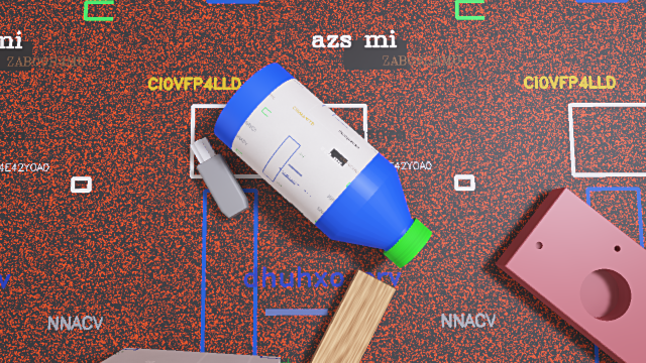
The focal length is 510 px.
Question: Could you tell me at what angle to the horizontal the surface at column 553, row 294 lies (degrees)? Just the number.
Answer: 1

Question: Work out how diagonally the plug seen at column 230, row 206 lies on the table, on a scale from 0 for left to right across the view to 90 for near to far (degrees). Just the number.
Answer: 60

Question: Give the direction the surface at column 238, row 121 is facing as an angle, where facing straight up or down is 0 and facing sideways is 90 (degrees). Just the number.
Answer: 31

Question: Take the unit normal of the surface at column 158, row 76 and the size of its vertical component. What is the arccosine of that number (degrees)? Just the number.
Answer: 0

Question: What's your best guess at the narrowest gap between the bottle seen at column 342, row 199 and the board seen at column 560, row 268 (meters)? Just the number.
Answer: 0.055

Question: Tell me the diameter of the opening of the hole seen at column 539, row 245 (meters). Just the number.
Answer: 0.005

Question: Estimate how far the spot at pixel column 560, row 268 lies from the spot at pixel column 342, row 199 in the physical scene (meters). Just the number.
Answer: 0.152

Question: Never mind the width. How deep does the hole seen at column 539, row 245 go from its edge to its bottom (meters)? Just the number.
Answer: 0.003

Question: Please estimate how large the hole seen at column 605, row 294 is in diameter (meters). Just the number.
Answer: 0.033

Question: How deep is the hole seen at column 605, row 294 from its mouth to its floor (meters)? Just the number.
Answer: 0.014

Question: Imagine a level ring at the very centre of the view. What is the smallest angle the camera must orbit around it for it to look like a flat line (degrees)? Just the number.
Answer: 85

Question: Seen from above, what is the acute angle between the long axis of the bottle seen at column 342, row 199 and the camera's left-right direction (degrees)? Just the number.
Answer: 42

